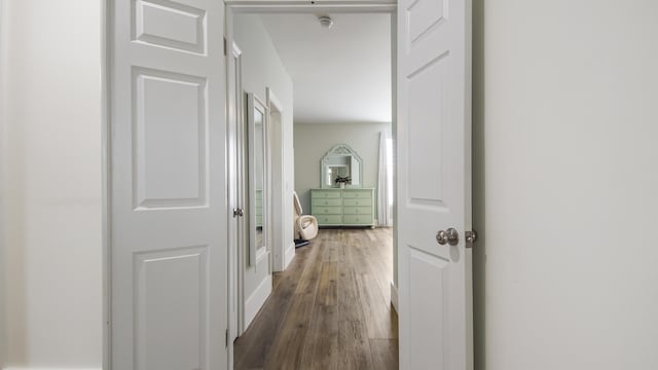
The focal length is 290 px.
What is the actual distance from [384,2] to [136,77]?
4.28 ft

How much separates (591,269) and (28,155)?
2155 millimetres

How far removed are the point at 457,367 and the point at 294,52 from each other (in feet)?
10.8

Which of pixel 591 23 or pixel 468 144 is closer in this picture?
pixel 591 23

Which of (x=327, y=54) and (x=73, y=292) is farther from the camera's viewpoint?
(x=327, y=54)

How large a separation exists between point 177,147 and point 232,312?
1.07 m

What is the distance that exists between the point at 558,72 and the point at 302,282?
283cm

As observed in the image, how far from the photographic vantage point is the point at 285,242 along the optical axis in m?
3.69

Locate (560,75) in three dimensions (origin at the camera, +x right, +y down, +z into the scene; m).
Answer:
(0.59, -0.28, 0.75)

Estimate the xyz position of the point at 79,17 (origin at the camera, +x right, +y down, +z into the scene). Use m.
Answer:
(-1.17, -0.78, 1.38)

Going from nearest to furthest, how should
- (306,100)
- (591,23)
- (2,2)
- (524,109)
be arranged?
(591,23) → (524,109) → (2,2) → (306,100)

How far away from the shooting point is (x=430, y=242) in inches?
47.2

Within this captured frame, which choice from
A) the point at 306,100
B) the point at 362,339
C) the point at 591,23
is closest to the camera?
the point at 591,23

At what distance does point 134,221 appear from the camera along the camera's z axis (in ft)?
4.28

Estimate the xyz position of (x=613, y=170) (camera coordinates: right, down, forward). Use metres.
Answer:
(0.59, -0.03, 0.61)

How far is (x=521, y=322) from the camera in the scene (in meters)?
0.91

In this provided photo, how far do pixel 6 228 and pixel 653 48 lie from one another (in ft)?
7.57

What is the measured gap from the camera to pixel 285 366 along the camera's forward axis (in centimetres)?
168

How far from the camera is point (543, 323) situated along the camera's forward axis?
2.70ft

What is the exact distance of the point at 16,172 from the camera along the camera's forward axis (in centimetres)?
138

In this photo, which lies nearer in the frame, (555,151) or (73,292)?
(555,151)

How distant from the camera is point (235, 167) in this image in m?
1.89

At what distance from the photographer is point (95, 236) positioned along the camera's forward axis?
1390mm
